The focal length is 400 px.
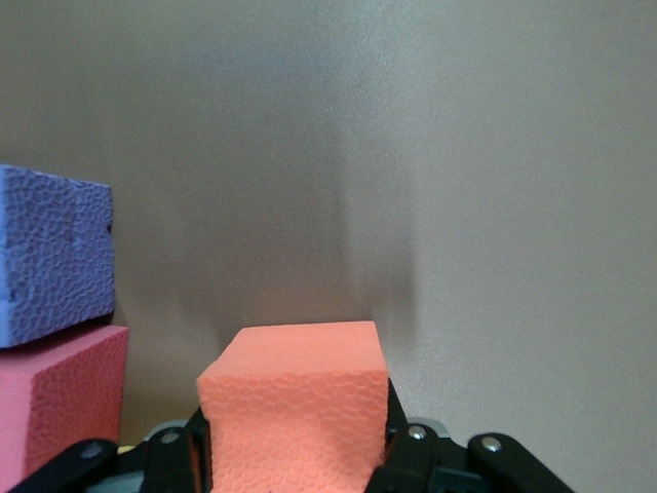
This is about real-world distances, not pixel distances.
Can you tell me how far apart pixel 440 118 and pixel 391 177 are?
0.113ft

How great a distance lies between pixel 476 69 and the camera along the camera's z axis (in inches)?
6.99

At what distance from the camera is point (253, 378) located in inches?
4.53

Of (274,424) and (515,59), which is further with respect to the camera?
(515,59)

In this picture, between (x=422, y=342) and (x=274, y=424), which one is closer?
(x=274, y=424)

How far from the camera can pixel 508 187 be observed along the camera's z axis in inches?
7.04

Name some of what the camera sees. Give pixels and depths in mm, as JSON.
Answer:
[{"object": "orange block", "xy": [292, 406], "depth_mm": 116}]

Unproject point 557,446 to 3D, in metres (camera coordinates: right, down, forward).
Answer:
(0.104, 0.091, 0.181)

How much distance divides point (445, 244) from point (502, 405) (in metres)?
0.078

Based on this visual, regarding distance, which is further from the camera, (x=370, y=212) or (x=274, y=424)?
(x=370, y=212)

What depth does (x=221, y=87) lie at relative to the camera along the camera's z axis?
0.179 metres

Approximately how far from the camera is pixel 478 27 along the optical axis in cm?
17.7

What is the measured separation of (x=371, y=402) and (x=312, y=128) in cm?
11.9

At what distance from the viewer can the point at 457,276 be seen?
180 millimetres

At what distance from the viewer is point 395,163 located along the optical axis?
0.588 ft

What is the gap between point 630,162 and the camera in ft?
0.582

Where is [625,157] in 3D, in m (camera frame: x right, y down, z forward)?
(0.133, -0.041, 0.177)

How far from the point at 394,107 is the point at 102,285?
0.151 m
